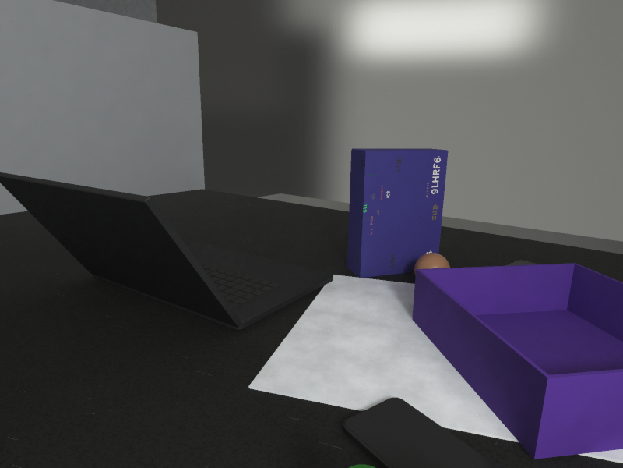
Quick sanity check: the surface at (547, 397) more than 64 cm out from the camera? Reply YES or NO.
NO

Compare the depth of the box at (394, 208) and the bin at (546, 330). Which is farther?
box

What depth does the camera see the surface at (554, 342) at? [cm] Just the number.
51.3

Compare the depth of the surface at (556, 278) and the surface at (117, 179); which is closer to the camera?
surface at (556, 278)

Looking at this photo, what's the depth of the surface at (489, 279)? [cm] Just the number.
57.5

